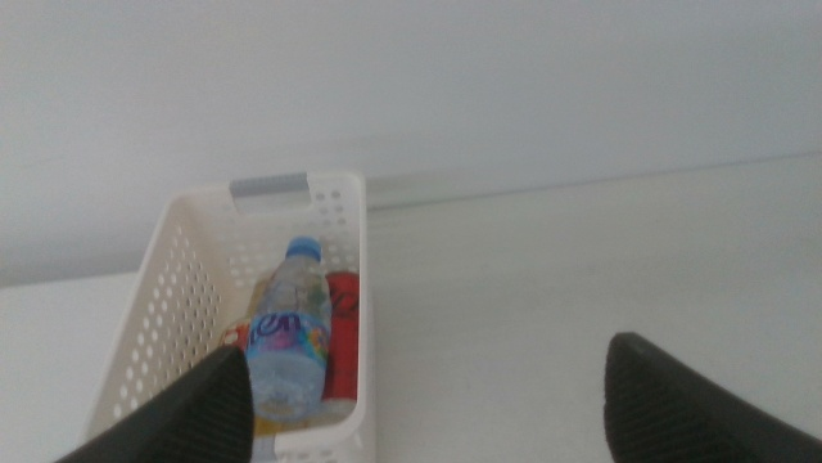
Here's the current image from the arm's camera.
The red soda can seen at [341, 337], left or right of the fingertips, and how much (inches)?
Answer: left by 2.5 inches
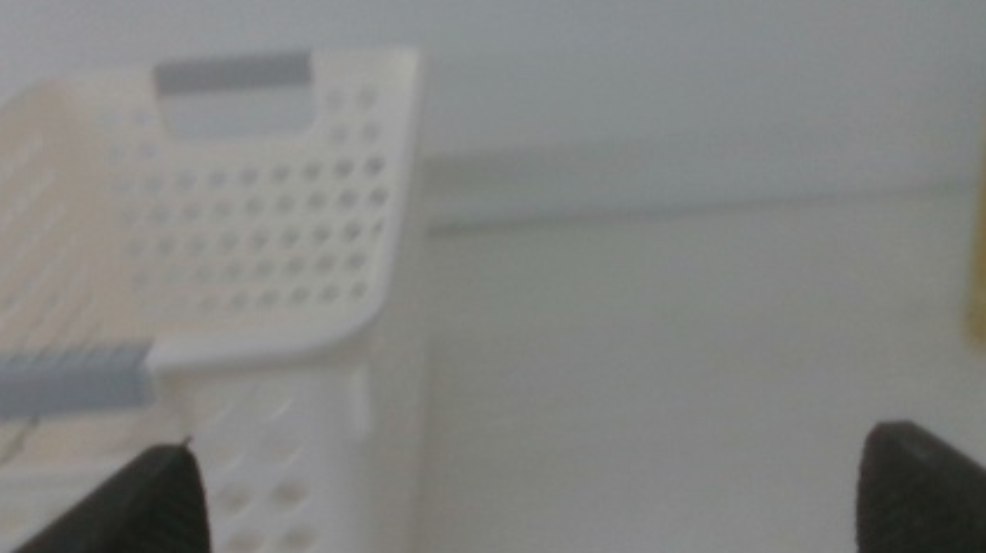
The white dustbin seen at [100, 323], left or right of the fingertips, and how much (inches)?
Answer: left by 7.7 inches
